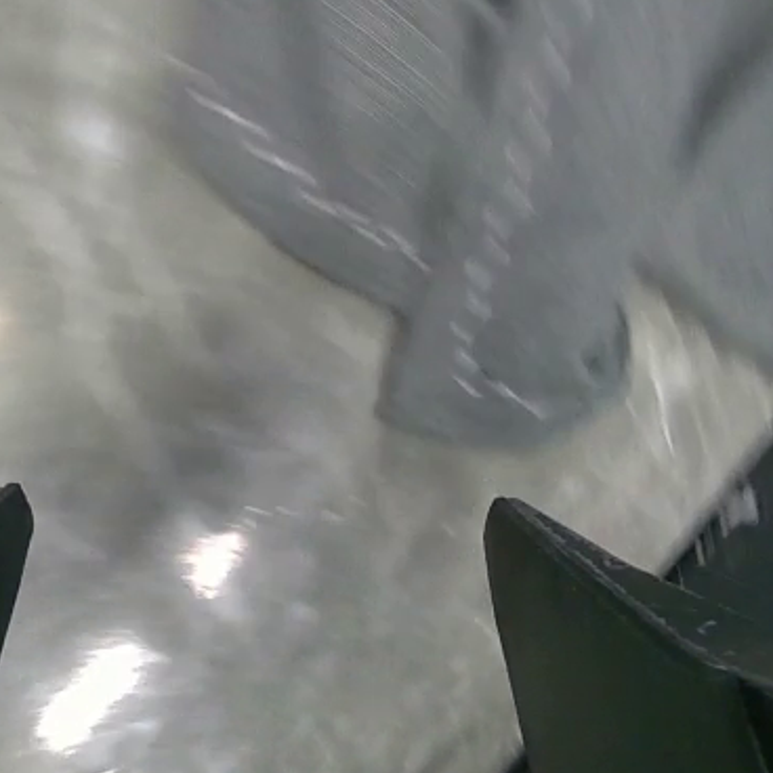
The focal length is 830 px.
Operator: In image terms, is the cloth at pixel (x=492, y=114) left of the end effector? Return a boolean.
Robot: false
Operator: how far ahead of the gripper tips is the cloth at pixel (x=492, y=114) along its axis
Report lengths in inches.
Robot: 7.6 in
